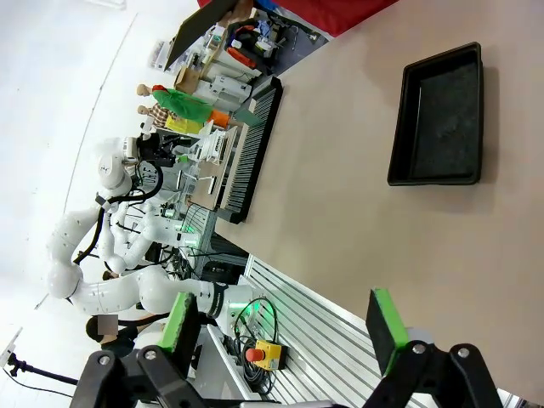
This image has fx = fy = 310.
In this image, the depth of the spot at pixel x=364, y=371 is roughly 21 in.
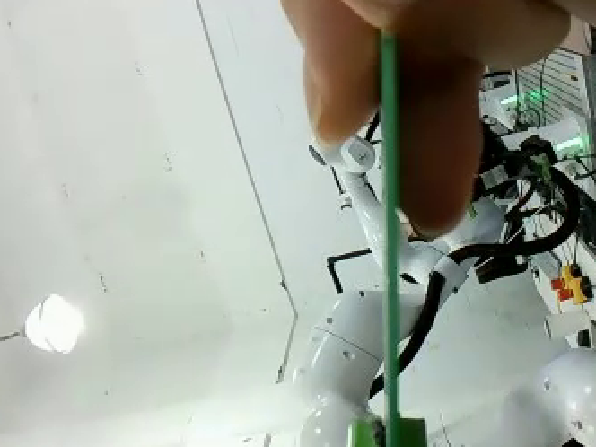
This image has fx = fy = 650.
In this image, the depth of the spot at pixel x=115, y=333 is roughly 234 in.
